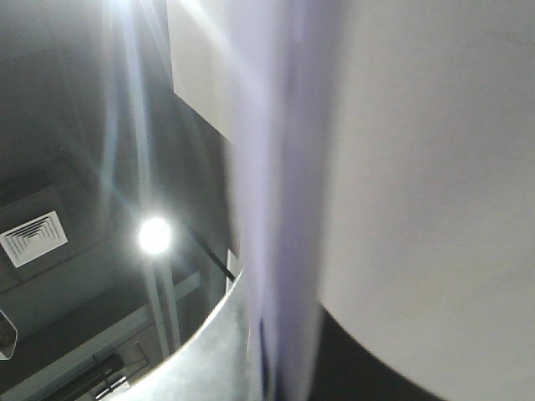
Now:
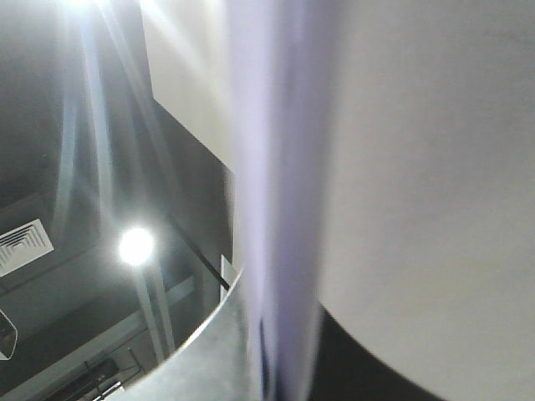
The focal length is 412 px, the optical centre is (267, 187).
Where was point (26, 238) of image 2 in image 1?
[42, 230]
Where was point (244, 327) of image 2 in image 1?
on the gripper
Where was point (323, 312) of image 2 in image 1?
on the gripper
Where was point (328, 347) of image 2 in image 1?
on the gripper
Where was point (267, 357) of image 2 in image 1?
moved
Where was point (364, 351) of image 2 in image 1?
on the gripper
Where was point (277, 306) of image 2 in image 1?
on the gripper
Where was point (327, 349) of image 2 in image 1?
on the gripper
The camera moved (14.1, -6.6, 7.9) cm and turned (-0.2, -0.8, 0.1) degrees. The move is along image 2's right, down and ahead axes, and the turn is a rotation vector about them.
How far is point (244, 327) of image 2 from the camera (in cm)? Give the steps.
Same point in image 1: it moves with the camera, so can't triangulate
Estimated depth: about 8.0 cm
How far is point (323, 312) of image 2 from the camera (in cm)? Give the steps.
Same point in image 1: it moves with the camera, so can't triangulate
Estimated depth: about 9.8 cm
